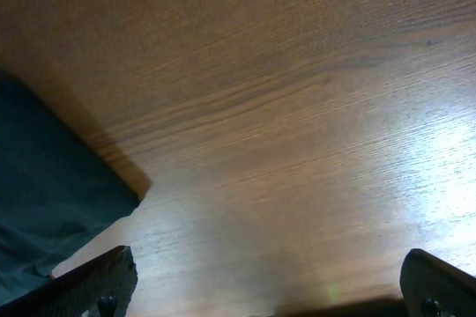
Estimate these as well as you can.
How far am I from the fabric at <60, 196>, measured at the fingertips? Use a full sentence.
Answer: The distance separating the fabric at <60, 196> from the fingertips is 12.7 in.
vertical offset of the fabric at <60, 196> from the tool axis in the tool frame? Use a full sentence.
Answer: The up/down offset of the fabric at <60, 196> from the tool axis, in gripper coordinates, is 4.0 in down.
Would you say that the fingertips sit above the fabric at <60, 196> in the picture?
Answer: No.
